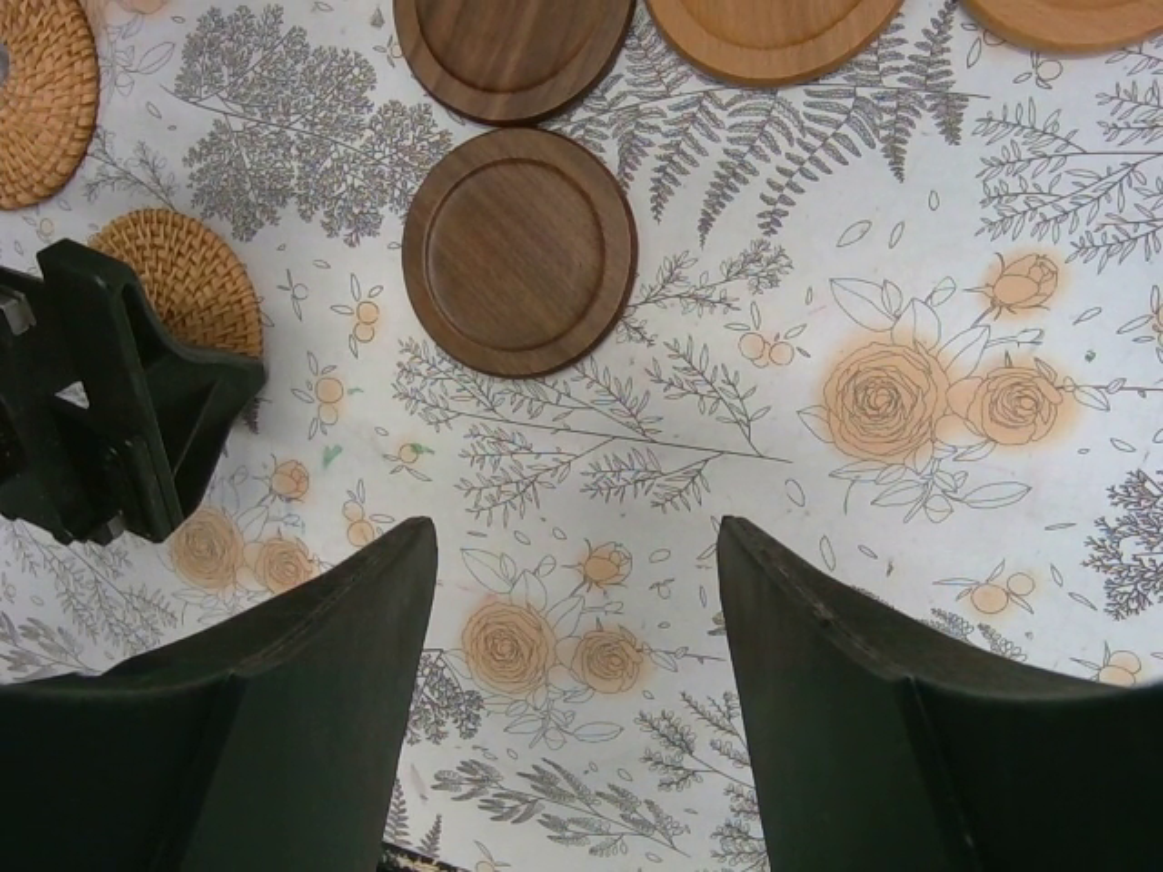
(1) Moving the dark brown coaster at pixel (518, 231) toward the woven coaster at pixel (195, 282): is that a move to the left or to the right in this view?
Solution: Left
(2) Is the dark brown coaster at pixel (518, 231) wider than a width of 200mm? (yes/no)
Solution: No
